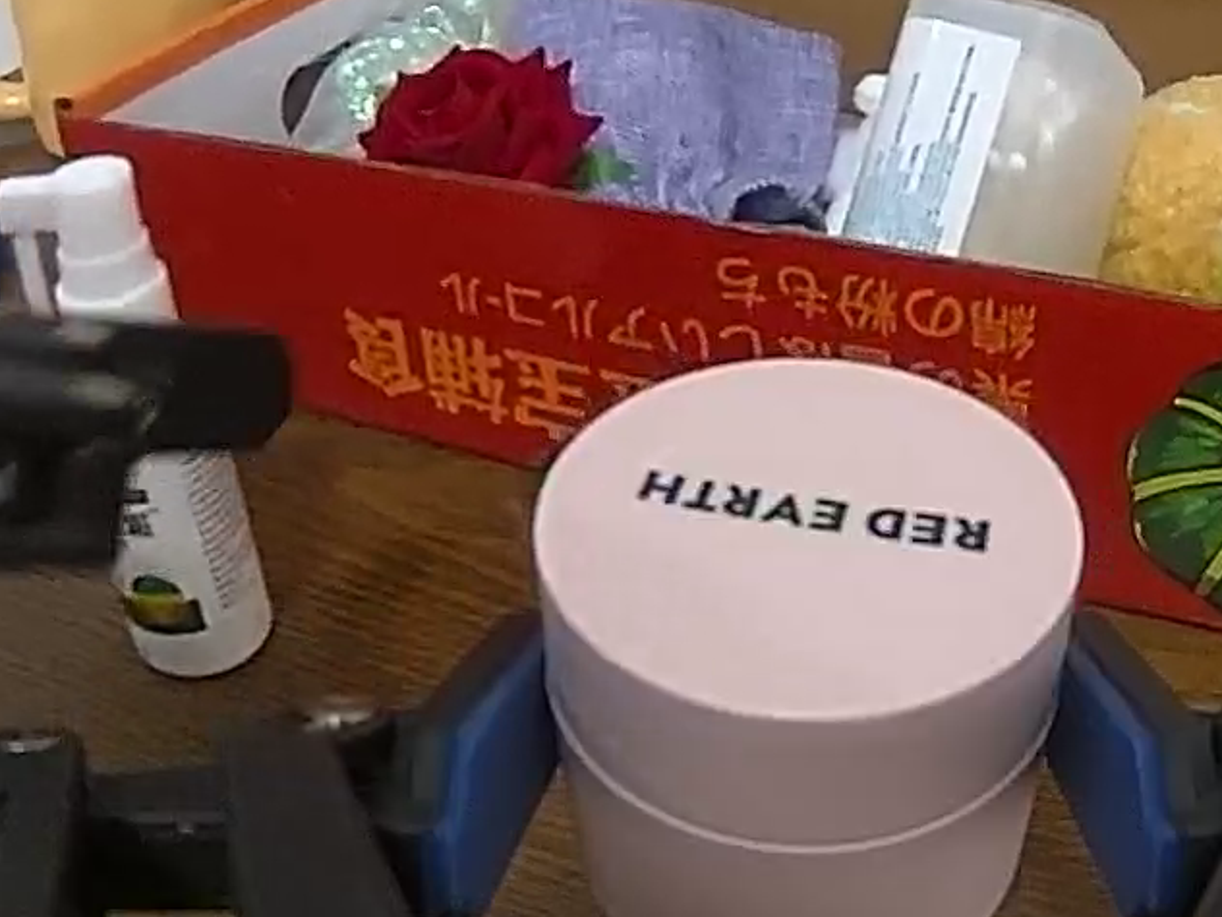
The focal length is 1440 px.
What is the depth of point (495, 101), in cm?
33.6
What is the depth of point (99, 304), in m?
0.214
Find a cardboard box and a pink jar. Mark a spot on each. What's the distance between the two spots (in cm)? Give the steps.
Cardboard box: at (466, 312), depth ~ 29.3 cm
Pink jar: at (809, 583), depth ~ 12.4 cm
Gap in the image plane ~ 7.4 cm
Depth gap = 29.3 - 12.4 = 16.9 cm
Straight-line distance = sqrt(gap in the image plane**2 + depth gap**2) = sqrt(7.4**2 + 16.9**2) = 18.4 cm
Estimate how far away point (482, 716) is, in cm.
11.0
